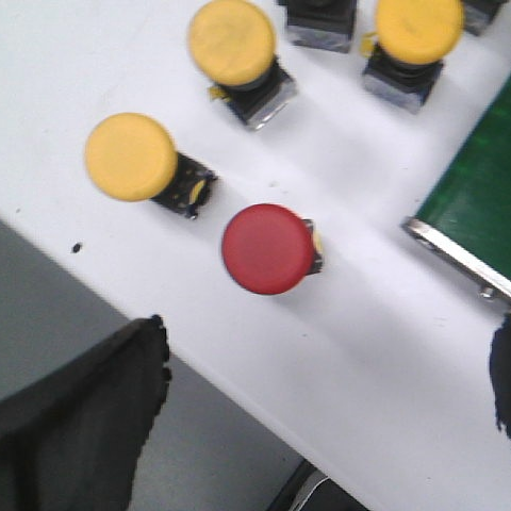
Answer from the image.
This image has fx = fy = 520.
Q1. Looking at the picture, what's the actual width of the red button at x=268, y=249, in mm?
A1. 38 mm

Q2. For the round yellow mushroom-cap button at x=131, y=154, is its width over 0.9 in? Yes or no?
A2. Yes

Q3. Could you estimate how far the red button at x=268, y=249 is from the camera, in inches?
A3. 8.5 in

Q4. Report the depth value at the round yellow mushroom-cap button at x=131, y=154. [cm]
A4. 21.8 cm

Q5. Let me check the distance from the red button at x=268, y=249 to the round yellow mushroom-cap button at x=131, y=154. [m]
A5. 0.070 m

